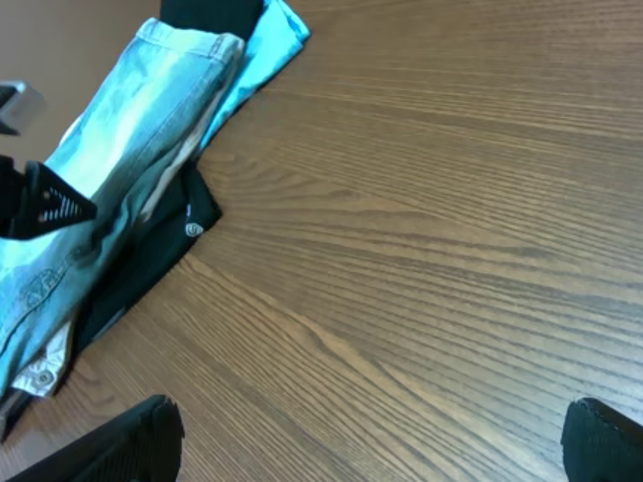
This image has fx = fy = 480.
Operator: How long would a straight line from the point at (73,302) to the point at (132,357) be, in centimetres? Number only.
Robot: 10.0
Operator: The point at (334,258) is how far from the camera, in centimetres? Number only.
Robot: 41.9
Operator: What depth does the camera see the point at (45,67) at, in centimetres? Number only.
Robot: 84.4
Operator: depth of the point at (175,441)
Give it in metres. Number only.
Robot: 0.098
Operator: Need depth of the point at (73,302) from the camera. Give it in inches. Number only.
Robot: 21.9
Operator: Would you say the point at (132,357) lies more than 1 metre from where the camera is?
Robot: No
